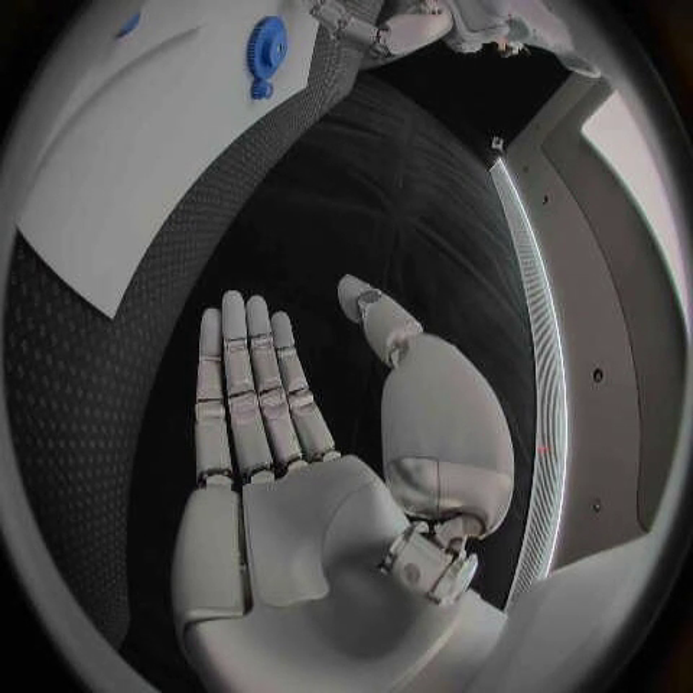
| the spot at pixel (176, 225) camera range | 135 mm. |
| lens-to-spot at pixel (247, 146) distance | 184 mm. |
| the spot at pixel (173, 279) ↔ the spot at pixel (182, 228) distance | 45 mm. |
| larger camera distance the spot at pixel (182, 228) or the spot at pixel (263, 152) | The spot at pixel (263, 152). |
